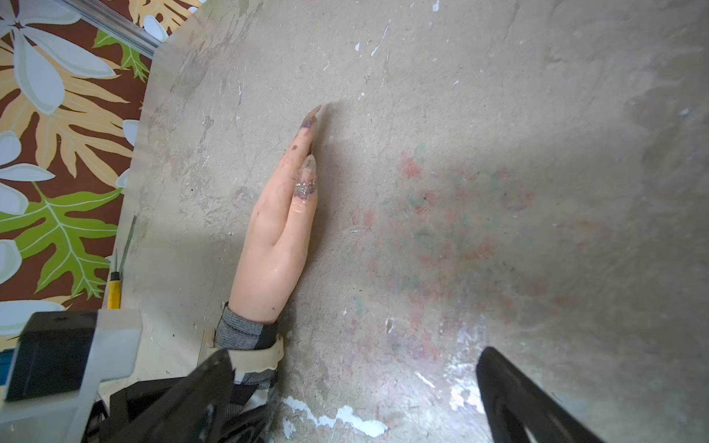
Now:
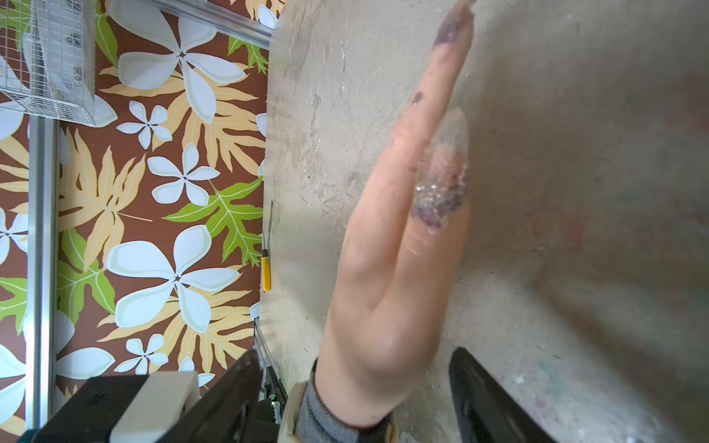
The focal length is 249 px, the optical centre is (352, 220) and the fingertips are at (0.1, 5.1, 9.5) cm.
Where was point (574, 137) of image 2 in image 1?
[369, 172]
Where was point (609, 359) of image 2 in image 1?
[380, 283]
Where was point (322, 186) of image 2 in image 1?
[207, 198]
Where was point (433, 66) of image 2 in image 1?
[301, 135]
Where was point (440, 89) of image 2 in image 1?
[305, 147]
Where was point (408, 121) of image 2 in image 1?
[290, 157]
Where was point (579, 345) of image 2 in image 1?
[369, 280]
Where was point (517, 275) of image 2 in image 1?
[345, 248]
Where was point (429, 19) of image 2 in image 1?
[306, 91]
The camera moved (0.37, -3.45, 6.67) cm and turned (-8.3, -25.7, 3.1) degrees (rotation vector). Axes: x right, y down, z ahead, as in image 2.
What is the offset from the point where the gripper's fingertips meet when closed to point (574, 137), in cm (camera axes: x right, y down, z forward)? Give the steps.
Match in image 1: (369, 172)
Lens distortion: small
Without the rotation = (369, 172) rotated by (8.3, 25.7, -3.1) degrees = (493, 118)
Disparity in x = 493 - 574 = -81 px
Pixels from centre = 493 - 352 = 141 px
Depth = (focal length * move right - pixels from centre * move ahead) / disparity = (249 * 0.37 - 141 * 6.67) / (-81) = (92.13 - 940.47) / (-81) = -848.34 / (-81) = 10.5 cm
Right of the camera ≈ 9.4 cm
Down from the camera ≈ -3.3 cm
Offset = (right, down, depth) - fingertips = (9.4, -3.3, 10.5) - (0.1, 5.1, 9.5) = (9.3, -8.4, 1.0) cm
Between the fingers? no
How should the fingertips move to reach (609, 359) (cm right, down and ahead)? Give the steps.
Match in image 1: (380, 283)
Lens distortion: small
Without the rotation = (380, 283) rotated by (8.3, 25.7, -3.1) degrees = (509, 247)
Disparity in y = 247 - 359 = -112 px
Pixels from centre = 247 - 220 = 27 px
Depth = (focal length * move down - pixels from centre * move ahead) / disparity = (249 * (-3.45) - 27 * 6.67) / (-112) = (-859.05 - 180.09) / (-112) = -1039.14 / (-112) = 9.3 cm
Right of the camera ≈ 9.6 cm
Down from the camera ≈ 4.9 cm
Offset = (right, down, depth) - fingertips = (9.6, 4.9, 9.3) - (0.1, 5.1, 9.5) = (9.5, -0.2, -0.2) cm
Between the fingers? no
